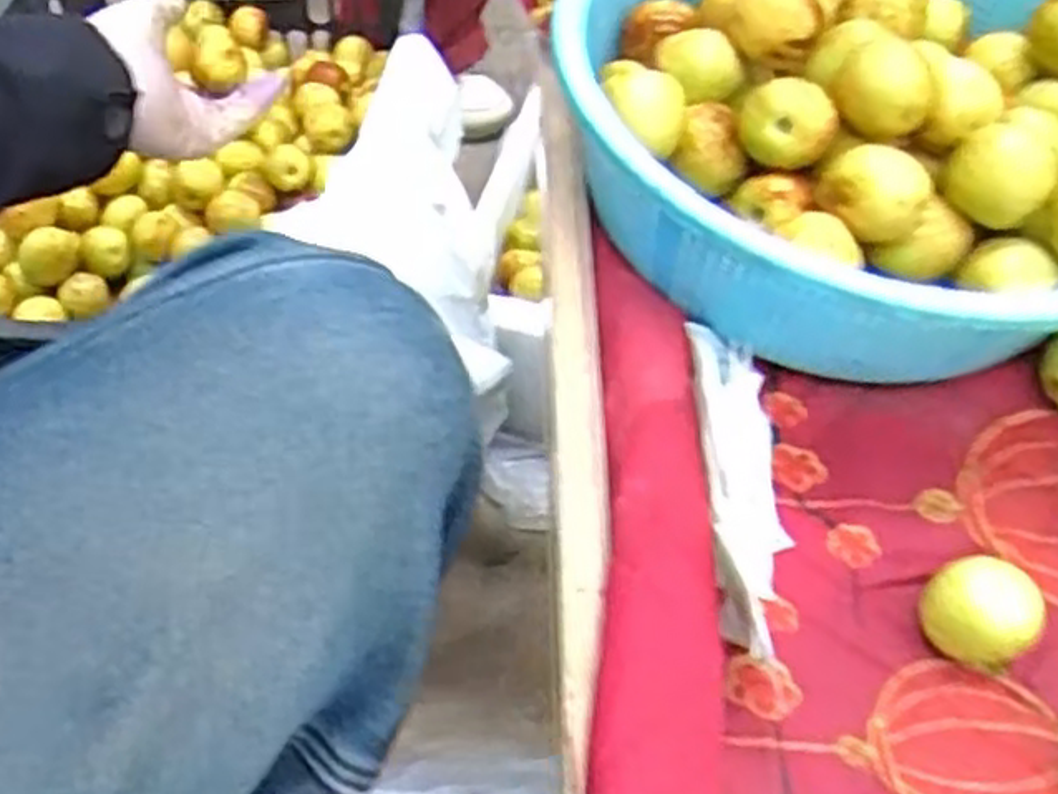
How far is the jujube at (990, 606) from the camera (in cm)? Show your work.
Endpoints: (918, 612), (1047, 612)
Physical span ≈ 4.3 cm
Apparent span = 1047 - 918 = 129 px
Focal length ≈ 1090 px
Distance = focal length * physical span / apparent span = 1090 * 4.3 / 129 = 36.3 cm
